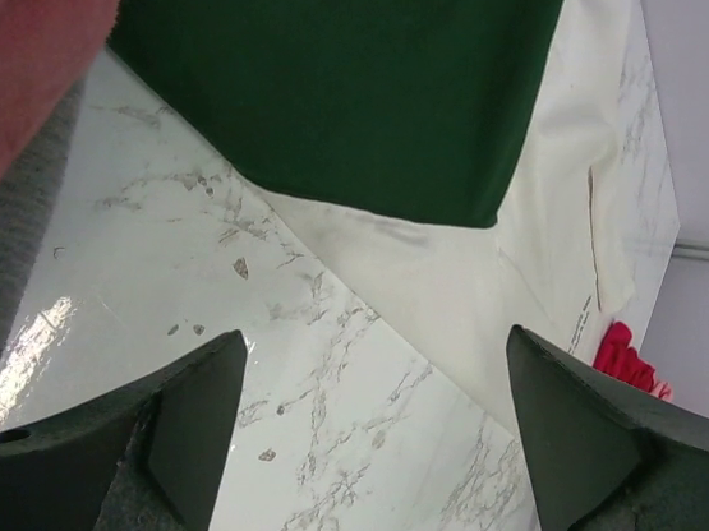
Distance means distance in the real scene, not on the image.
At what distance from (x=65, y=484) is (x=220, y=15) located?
0.189 m

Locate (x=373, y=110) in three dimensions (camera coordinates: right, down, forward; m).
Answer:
(0.010, -0.082, 0.268)

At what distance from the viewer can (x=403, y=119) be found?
0.284 metres

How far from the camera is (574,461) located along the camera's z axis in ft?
0.312

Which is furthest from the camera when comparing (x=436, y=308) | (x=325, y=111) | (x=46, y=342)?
(x=436, y=308)

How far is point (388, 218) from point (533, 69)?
0.139 m

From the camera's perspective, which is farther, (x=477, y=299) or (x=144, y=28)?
(x=477, y=299)

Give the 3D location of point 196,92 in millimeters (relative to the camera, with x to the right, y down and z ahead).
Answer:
(-62, -68, 201)

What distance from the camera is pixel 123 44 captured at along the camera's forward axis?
0.592 ft

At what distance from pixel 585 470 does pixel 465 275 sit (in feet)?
0.922

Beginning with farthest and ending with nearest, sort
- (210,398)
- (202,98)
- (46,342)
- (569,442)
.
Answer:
(202,98), (46,342), (210,398), (569,442)

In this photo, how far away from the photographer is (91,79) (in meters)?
0.179

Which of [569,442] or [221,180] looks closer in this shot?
[569,442]

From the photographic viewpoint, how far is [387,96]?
27.3cm

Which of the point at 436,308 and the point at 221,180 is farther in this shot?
the point at 436,308

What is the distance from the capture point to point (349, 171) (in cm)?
26.3

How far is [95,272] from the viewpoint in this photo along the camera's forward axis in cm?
19.0

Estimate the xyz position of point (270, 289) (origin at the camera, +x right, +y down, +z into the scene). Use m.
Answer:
(-0.041, 0.012, 0.248)

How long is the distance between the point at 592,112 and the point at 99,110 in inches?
16.52

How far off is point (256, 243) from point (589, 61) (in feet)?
1.164

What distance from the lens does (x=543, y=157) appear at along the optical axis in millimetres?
408

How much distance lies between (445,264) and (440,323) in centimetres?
4.3

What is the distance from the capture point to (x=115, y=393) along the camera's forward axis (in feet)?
0.323
